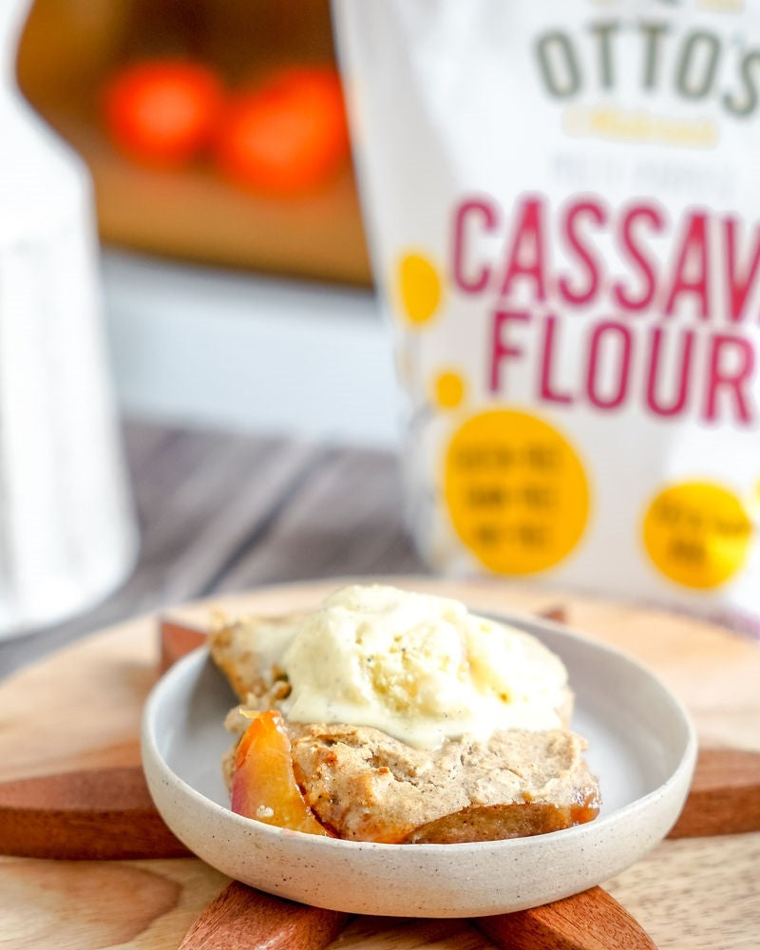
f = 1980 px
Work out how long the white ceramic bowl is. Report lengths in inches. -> approximately 5.6 inches
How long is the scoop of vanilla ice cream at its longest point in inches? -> approximately 3.1 inches
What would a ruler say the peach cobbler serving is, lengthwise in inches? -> approximately 3.8 inches
